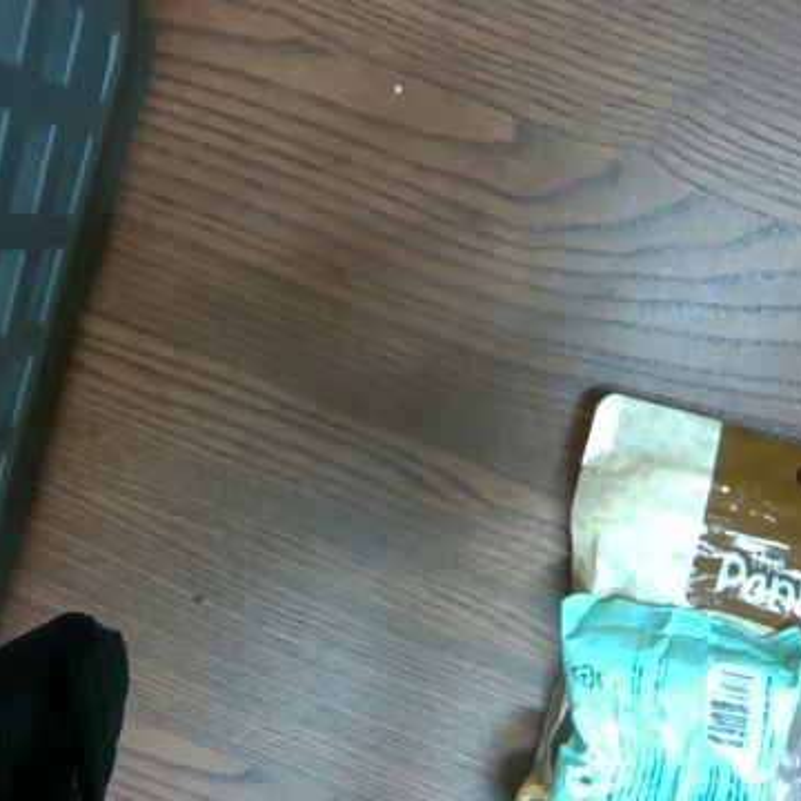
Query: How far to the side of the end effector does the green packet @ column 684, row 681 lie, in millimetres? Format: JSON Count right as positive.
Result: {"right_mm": 73}
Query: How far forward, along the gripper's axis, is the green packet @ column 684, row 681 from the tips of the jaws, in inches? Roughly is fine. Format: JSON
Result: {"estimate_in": 4}
